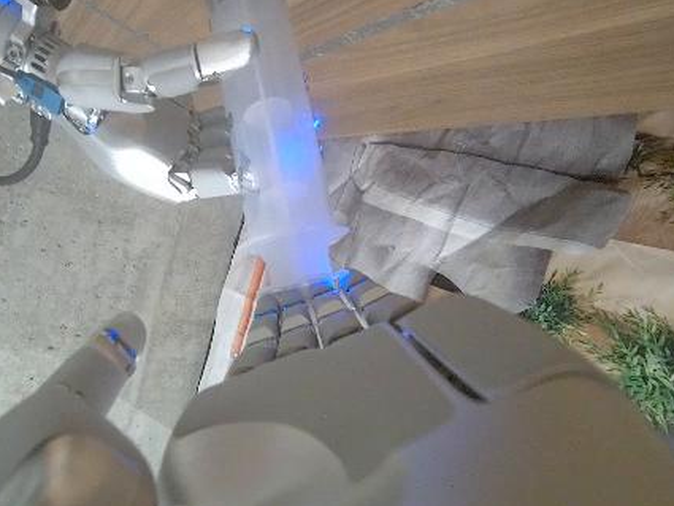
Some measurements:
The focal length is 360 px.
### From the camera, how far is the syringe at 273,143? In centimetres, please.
About 18.7 centimetres.

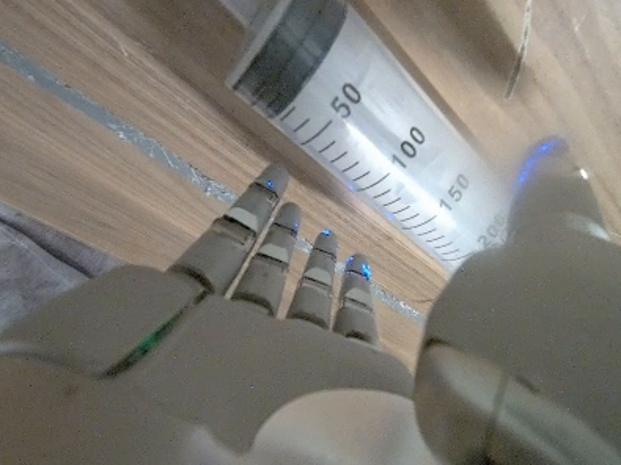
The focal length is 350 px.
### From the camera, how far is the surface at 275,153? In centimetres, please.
About 21.6 centimetres.

